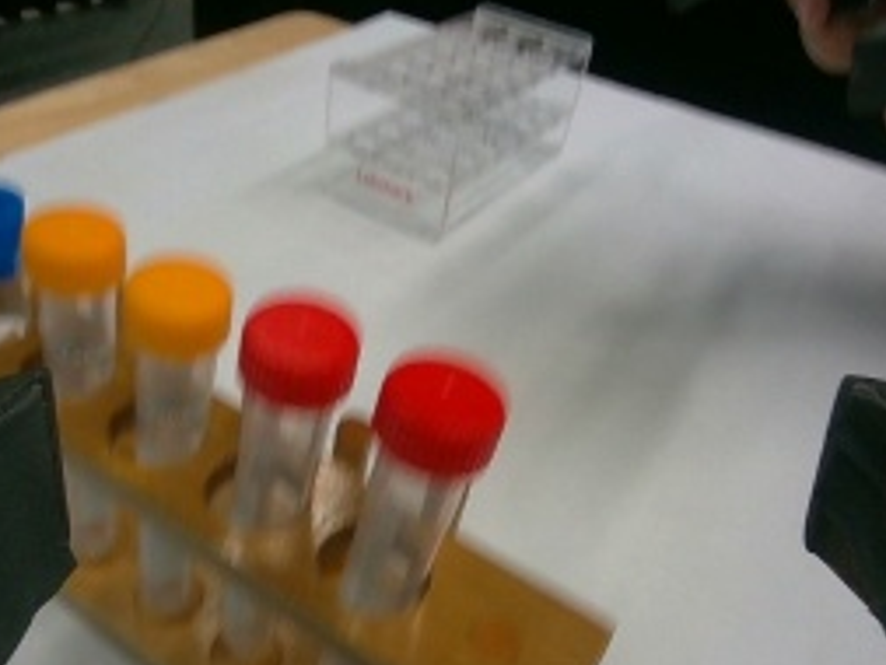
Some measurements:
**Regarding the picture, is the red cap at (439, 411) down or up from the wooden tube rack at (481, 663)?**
up

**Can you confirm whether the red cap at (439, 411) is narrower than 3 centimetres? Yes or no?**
yes

